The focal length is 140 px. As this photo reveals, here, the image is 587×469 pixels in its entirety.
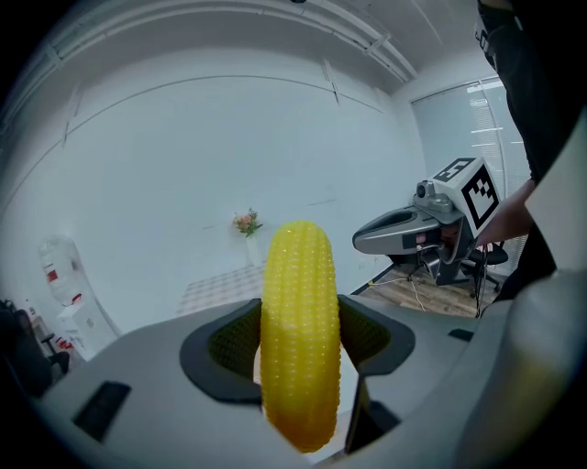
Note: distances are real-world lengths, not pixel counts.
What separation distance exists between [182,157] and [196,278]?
74.7 cm

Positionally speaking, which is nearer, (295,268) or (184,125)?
(295,268)

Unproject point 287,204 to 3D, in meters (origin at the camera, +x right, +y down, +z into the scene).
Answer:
(-0.053, -0.196, 0.930)

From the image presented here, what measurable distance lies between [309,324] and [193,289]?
0.856 metres

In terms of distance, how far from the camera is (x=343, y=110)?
3.337 ft

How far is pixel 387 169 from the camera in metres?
1.340

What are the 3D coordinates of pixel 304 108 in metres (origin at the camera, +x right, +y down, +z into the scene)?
(0.075, -0.986, 0.873)

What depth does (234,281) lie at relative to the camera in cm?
69.7

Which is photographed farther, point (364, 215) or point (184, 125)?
point (364, 215)

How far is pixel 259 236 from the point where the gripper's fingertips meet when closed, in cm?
80.8

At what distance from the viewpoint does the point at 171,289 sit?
2.219 ft

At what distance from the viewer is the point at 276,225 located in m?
0.917

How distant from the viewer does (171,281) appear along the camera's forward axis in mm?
673

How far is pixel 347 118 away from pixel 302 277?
1551mm

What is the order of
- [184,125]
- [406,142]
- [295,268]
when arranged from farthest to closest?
[406,142]
[184,125]
[295,268]

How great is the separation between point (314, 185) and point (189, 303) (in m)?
1.050

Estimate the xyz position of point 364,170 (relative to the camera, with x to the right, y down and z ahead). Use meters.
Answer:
(0.664, -0.604, 1.188)

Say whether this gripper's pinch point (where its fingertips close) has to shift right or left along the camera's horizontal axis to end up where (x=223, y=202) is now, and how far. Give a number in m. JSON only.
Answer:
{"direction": "left", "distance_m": 0.438}

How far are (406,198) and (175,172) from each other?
243.4 cm

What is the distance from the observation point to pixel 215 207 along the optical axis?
75.0 cm

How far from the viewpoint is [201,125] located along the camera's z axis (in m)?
0.623

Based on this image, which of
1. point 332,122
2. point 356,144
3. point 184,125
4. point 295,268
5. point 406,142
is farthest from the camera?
point 406,142

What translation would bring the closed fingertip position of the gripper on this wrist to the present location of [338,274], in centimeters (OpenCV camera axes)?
(39.0, 32.2, 110.0)

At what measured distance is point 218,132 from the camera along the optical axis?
678 mm

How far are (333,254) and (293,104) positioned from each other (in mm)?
1248

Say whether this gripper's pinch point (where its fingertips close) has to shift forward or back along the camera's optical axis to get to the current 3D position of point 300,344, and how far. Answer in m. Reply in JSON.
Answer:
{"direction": "back", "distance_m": 0.050}

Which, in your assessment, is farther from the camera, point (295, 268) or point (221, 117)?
point (221, 117)
